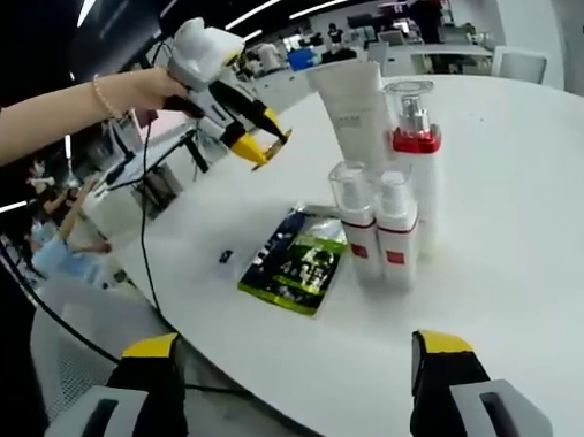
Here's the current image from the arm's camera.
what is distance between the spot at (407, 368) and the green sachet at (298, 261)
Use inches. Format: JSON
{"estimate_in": 6.7}
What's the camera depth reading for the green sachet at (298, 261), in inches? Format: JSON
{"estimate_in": 11.1}
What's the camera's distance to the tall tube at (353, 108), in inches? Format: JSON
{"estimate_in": 7.0}
